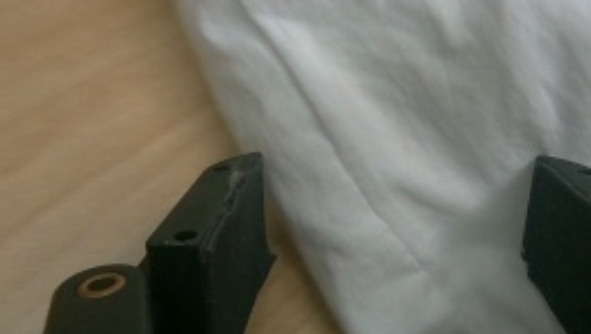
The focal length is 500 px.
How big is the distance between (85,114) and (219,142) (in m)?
0.038

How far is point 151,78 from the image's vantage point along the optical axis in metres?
0.133

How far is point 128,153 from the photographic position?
0.406 ft

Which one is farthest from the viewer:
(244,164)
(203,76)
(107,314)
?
(203,76)

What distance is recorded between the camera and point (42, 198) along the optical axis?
0.383 feet

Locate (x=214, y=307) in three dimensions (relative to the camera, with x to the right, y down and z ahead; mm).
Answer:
(-11, 20, 73)

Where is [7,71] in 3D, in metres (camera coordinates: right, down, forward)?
(-0.070, -0.024, 0.131)

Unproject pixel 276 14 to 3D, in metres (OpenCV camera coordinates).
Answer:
(-0.004, -0.037, 0.121)

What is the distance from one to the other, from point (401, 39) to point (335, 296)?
0.208ft

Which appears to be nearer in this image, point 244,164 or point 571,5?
point 244,164

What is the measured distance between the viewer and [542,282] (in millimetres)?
89

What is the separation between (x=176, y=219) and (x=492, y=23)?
90 mm

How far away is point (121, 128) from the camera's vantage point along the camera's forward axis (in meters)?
0.126

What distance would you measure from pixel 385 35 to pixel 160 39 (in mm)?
60

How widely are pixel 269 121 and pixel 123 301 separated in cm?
5.4

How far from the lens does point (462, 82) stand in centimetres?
11.4

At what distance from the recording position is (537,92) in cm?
11.2

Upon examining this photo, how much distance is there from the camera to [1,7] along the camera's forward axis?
0.140m

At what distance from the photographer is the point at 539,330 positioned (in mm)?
90

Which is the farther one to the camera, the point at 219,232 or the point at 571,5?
the point at 571,5

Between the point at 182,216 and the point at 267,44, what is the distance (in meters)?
0.055

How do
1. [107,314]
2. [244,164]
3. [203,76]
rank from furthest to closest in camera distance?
[203,76] → [244,164] → [107,314]
